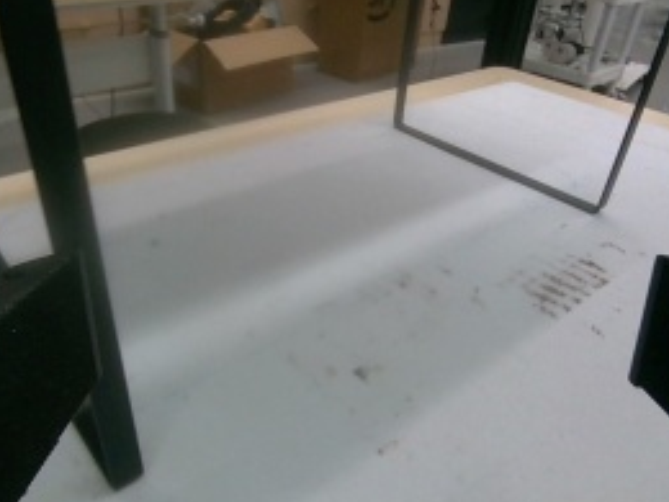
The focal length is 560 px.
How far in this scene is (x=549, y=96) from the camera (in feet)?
2.10

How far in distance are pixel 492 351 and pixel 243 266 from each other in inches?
5.63

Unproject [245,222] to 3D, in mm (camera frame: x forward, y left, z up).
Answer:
(361, 58, 18)

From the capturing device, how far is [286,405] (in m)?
0.24

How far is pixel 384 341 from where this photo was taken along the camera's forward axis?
27.9 cm

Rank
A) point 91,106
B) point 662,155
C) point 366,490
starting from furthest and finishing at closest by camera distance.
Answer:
1. point 91,106
2. point 662,155
3. point 366,490

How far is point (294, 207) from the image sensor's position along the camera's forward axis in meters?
0.38

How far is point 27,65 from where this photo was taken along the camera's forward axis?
0.11 meters

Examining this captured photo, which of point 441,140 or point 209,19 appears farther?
point 209,19

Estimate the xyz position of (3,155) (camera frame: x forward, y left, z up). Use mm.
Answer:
(1874, 1147, 330)

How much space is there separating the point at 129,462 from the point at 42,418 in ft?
0.44

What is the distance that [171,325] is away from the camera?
274 mm

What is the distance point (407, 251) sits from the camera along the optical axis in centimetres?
35.0

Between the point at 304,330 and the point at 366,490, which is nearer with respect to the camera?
the point at 366,490

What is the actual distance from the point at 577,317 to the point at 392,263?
105 millimetres

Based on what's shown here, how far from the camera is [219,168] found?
1.390 feet

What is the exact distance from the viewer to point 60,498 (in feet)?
0.64

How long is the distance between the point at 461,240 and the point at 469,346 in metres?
0.10

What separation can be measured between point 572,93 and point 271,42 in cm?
184.0

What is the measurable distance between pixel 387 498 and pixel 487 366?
9.0 cm

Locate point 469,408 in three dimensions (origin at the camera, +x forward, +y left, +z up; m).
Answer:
(0.247, -0.059, -0.069)

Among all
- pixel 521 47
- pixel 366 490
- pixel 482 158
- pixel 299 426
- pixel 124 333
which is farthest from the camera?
pixel 521 47

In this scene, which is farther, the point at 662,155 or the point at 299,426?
the point at 662,155
